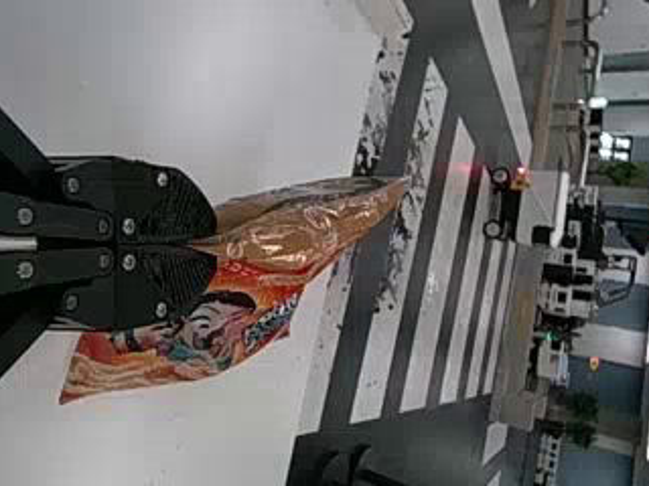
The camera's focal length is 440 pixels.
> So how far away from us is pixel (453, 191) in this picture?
Pixel (453, 191) sits about 3.42 metres away.
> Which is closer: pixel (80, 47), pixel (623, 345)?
Looks like pixel (80, 47).
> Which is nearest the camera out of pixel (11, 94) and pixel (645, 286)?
Looks like pixel (11, 94).
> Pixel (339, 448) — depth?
Estimated at 2.34 metres.
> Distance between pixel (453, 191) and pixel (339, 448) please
Somewhere around 2.08 metres.
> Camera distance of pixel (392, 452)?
I'd estimate 2.97 metres.
